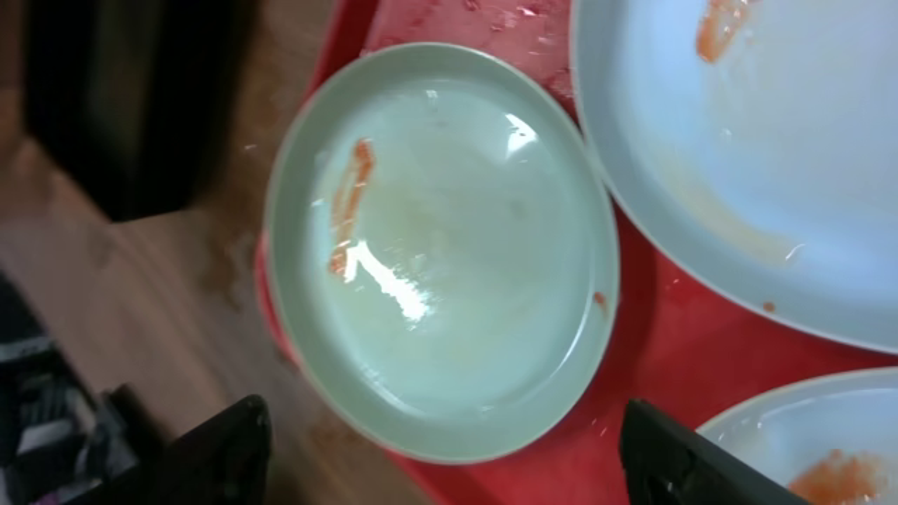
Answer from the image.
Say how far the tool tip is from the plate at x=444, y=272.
12.6 cm

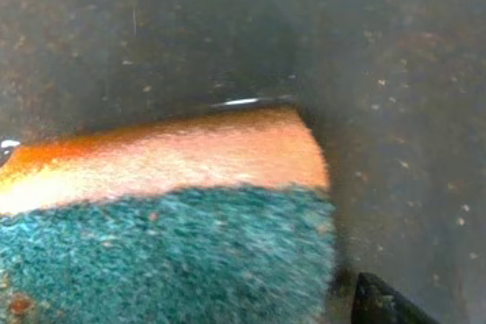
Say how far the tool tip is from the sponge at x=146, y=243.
3.7 cm

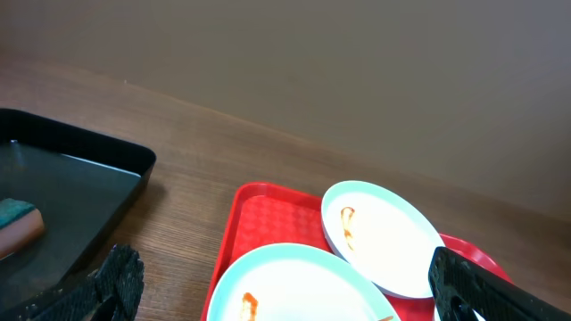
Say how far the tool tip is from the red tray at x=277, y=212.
29.3 cm

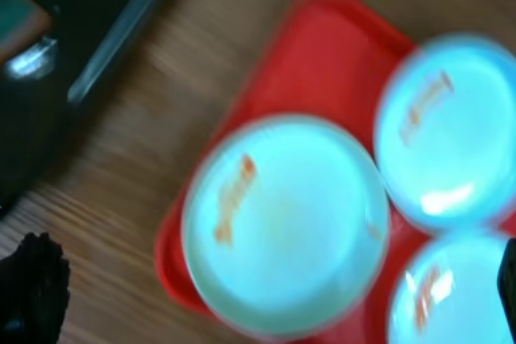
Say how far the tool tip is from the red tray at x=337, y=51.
32.5 cm

